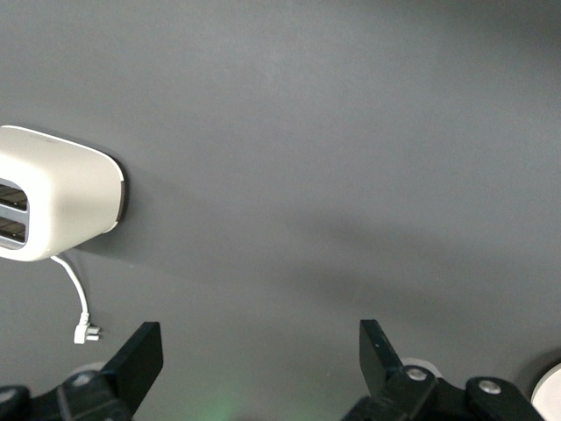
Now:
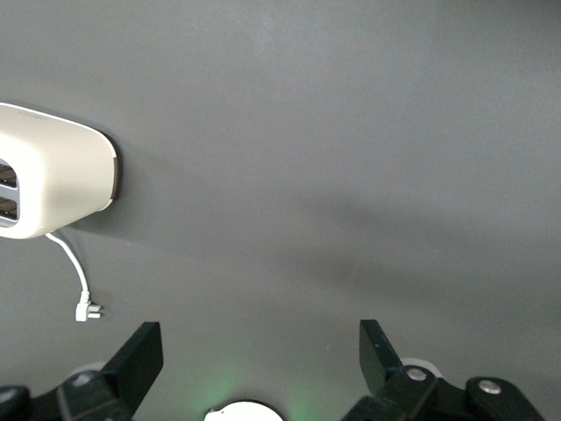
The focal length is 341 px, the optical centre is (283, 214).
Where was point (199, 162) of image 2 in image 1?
[205, 187]
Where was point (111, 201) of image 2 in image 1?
[117, 223]
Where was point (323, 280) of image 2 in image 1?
[325, 306]
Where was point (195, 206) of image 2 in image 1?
[199, 230]
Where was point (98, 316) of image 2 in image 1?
[97, 338]
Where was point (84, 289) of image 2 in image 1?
[84, 311]
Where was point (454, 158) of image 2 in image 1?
[455, 188]
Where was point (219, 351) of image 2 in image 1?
[218, 376]
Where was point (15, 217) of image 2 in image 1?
[23, 239]
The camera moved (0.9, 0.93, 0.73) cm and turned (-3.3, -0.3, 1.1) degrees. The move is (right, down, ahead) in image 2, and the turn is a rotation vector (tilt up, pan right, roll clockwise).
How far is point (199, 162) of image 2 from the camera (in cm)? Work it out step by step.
Same point in image 1: (205, 187)
Lens distortion: small
Corrected for the turn = (205, 187) rotated by (3.3, 0.3, -1.1) degrees = (206, 169)
Disparity in x = 206 - 199 = 7 px, too small to triangulate
Estimated depth ≈ 52.4 cm
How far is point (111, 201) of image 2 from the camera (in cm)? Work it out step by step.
Same point in image 1: (117, 223)
Lens distortion: small
Corrected for the turn = (117, 223) rotated by (3.3, 0.3, -1.1) degrees = (119, 207)
Disparity in x = 119 - 111 = 8 px, too small to triangulate
Estimated depth ≈ 55.3 cm
